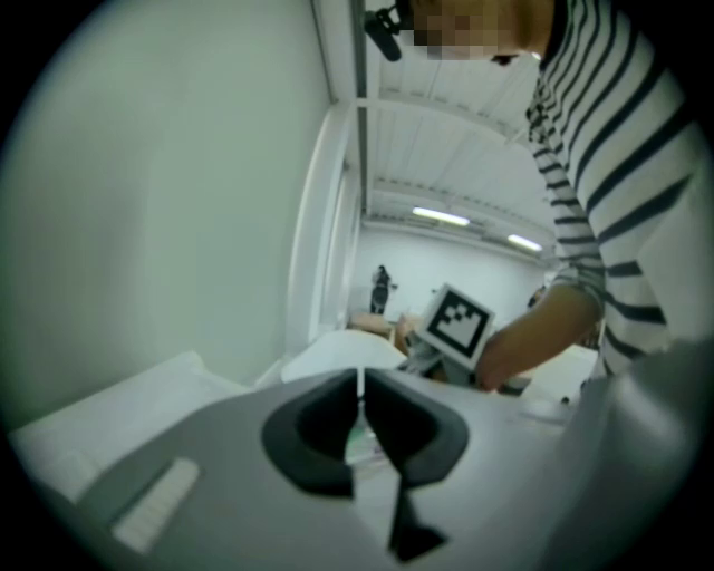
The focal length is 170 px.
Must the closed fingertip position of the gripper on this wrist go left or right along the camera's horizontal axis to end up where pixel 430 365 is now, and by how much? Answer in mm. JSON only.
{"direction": "right", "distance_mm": 57}

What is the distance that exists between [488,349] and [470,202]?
132.87 inches

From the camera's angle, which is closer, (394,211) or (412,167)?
(412,167)

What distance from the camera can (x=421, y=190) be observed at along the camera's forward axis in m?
2.48

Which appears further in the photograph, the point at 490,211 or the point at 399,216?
the point at 399,216

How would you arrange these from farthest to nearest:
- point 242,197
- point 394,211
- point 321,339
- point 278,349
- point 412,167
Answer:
point 394,211, point 412,167, point 321,339, point 278,349, point 242,197

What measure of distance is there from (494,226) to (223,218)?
4.33 metres

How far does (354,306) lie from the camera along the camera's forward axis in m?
3.62

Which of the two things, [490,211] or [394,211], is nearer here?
[490,211]

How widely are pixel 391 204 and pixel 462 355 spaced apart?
3393mm

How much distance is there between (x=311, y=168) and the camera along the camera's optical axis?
96.9cm

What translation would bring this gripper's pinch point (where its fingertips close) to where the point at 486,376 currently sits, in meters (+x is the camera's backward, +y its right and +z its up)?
(-0.010, 0.110, -0.029)

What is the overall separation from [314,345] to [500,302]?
15.774ft

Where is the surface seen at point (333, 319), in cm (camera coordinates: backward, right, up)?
(-199.7, -29.3, -40.1)

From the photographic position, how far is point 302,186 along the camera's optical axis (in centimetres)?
93.0

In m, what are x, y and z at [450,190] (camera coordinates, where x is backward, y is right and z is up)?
(-2.346, 1.528, 1.589)

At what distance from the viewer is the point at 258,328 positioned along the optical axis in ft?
2.27

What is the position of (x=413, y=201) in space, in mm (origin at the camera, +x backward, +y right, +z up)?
(-2662, 973, 1481)

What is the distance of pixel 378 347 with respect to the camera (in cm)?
115.7

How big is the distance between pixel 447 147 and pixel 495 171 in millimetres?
792

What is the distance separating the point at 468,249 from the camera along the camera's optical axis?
3595 mm

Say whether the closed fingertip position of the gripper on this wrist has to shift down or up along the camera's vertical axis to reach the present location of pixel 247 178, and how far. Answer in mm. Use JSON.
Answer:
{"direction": "up", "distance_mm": 428}

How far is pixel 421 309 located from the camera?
3.64 m

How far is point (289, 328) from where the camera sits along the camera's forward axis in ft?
3.31

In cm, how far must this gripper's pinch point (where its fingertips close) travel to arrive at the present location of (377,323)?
197.6

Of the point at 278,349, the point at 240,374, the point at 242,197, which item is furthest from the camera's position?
the point at 278,349

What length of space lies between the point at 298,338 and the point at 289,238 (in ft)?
2.03
